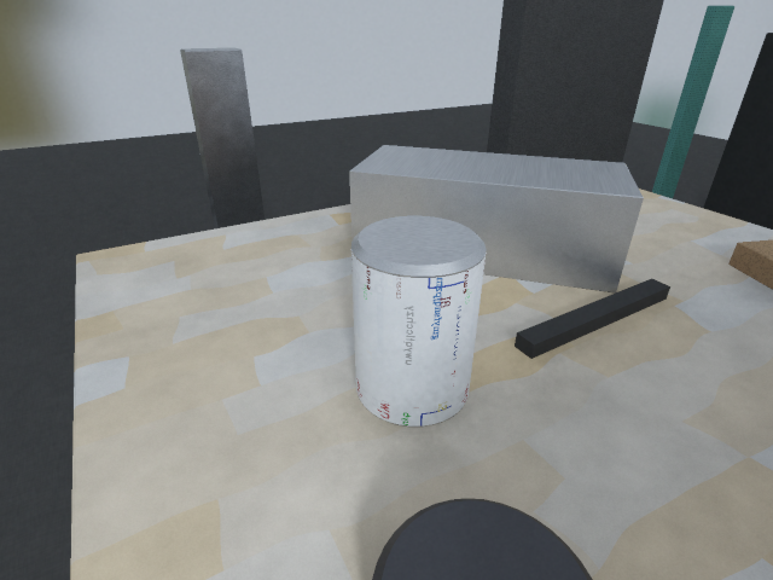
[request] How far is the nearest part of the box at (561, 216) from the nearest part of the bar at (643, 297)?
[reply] 1 cm
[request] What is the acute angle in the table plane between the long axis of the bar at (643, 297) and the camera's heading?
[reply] 59°
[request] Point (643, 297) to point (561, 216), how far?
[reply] 10 cm
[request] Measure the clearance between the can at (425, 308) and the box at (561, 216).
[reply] 14 cm
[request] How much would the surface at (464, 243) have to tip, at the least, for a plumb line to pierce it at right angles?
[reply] 0°
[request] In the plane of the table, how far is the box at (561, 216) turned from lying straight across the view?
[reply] 17°
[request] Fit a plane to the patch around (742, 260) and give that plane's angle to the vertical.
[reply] 0°
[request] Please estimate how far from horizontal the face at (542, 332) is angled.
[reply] 1°
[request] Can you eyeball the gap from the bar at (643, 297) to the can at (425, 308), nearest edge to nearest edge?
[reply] 6 cm
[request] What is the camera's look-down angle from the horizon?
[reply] 30°
